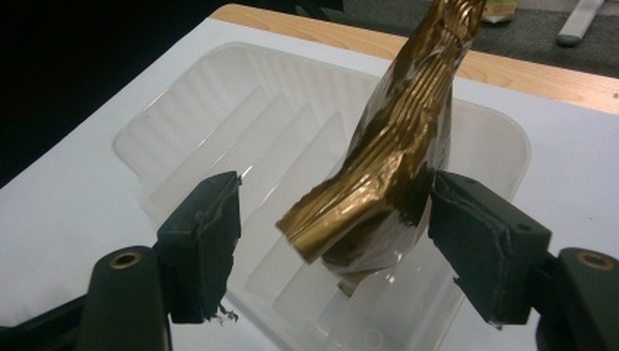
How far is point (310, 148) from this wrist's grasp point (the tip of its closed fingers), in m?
0.12

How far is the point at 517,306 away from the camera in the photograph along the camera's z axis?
7.0 centimetres

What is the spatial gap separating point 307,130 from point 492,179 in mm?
130

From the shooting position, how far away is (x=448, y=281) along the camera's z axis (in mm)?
201

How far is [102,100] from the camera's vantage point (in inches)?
19.25

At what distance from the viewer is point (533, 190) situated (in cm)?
21.8

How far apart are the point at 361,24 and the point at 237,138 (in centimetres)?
143.8

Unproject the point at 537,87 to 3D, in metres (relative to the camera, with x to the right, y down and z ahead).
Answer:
(0.209, -0.081, 0.288)

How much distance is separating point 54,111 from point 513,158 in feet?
1.82

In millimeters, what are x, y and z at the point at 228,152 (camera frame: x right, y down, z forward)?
(-62, -17, 243)

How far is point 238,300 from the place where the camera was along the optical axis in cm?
23.1

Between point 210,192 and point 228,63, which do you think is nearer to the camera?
point 210,192

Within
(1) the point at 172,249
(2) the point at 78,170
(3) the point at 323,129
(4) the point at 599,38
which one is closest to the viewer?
(1) the point at 172,249

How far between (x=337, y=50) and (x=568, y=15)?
1341mm

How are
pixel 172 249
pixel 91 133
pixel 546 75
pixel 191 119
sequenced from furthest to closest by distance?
1. pixel 91 133
2. pixel 546 75
3. pixel 191 119
4. pixel 172 249

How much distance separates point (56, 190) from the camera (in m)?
0.35

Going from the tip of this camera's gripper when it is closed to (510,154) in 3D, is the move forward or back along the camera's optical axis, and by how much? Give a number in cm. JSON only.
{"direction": "forward", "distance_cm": 3.7}

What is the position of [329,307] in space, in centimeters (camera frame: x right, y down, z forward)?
(1.3, 8.8, 21.1)

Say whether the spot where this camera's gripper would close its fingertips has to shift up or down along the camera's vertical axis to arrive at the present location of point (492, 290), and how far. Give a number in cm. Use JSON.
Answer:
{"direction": "down", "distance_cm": 1.9}

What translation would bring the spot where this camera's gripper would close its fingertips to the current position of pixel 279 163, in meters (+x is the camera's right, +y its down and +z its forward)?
(-0.031, -0.016, 0.128)

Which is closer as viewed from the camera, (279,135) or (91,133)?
(279,135)

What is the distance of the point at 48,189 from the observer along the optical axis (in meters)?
0.36

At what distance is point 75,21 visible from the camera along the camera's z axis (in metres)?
0.44

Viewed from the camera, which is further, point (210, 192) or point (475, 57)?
point (475, 57)

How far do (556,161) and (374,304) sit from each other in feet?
0.54

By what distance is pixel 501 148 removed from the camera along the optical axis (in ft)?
0.51

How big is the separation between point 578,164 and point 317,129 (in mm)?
186
